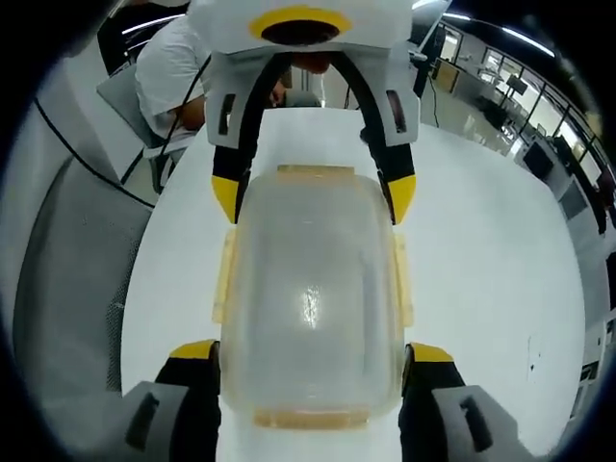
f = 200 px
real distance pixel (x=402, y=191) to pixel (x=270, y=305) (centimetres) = 12.8
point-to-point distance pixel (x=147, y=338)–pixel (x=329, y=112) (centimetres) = 46.8
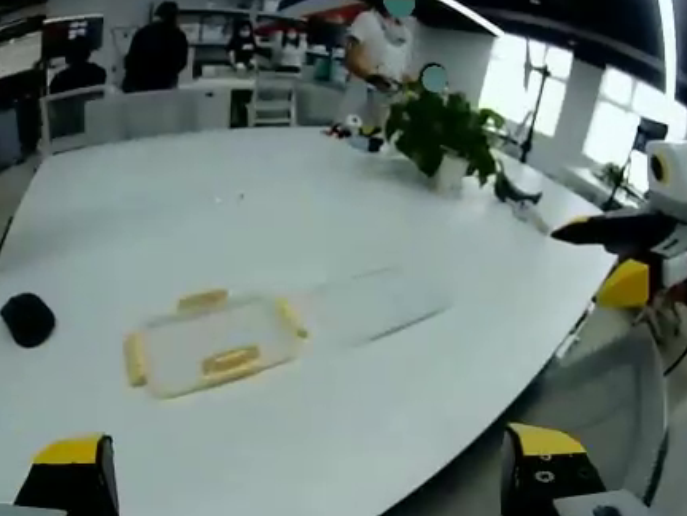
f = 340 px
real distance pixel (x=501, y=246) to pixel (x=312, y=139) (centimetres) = 76.7
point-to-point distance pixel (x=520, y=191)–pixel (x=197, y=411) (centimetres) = 106.9
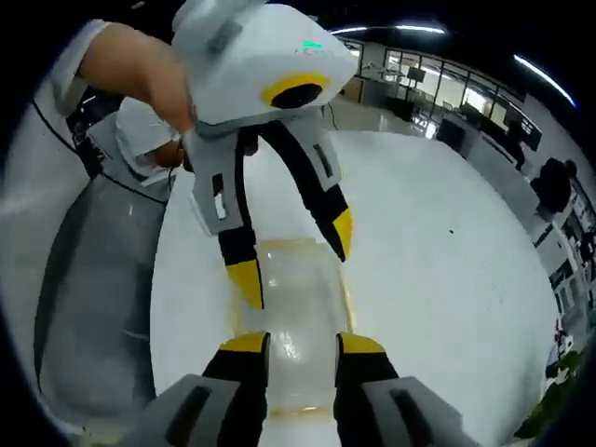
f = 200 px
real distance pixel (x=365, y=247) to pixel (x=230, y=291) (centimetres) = 21.9
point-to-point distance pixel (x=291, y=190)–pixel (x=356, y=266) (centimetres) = 20.2
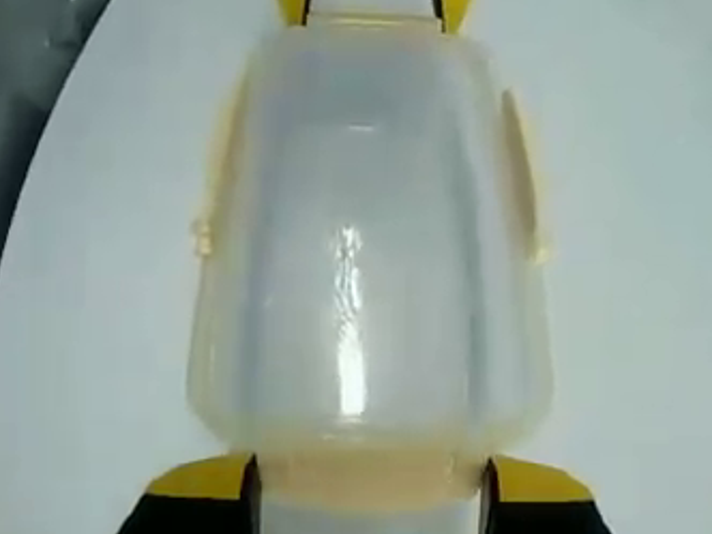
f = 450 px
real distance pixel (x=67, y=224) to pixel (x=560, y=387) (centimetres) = 27.6
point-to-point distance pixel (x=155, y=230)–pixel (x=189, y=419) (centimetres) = 9.9
